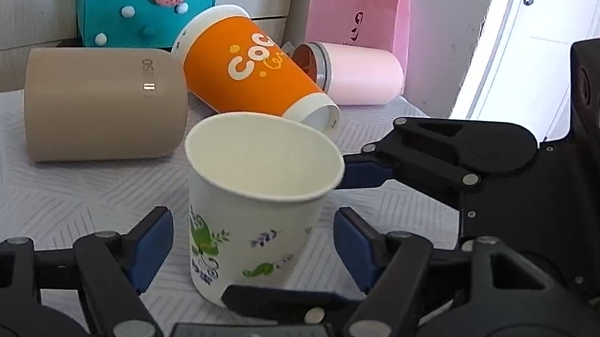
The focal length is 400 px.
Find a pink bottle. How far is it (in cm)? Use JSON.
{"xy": [350, 74], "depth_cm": 37.7}
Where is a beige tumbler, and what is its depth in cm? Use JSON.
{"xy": [90, 103], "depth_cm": 22.6}
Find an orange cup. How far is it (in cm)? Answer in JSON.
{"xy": [233, 64], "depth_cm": 30.2}
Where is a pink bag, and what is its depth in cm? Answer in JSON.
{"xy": [353, 13], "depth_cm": 101.6}
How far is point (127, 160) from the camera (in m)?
0.273
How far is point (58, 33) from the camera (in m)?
0.887
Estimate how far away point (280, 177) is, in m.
0.190
